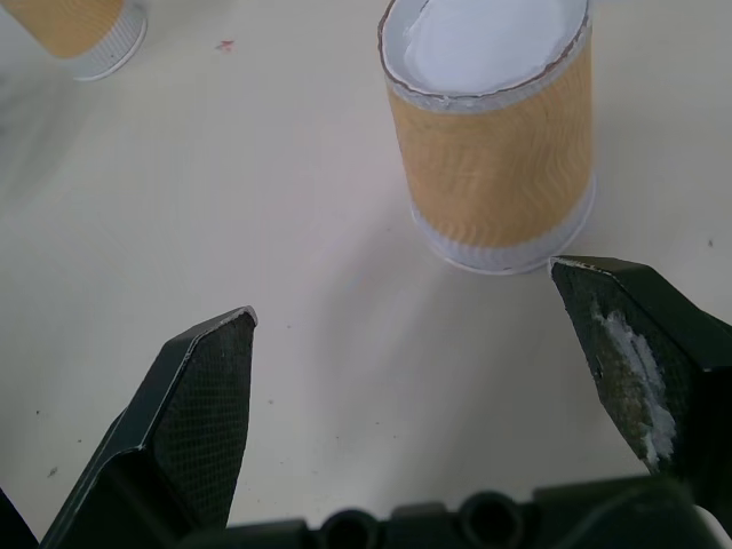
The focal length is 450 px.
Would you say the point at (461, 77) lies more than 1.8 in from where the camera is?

yes

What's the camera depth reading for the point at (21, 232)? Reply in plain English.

The camera is 9.6 in from the point at (21, 232).

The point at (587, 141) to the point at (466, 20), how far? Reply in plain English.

About 2.0 in, straight-line.

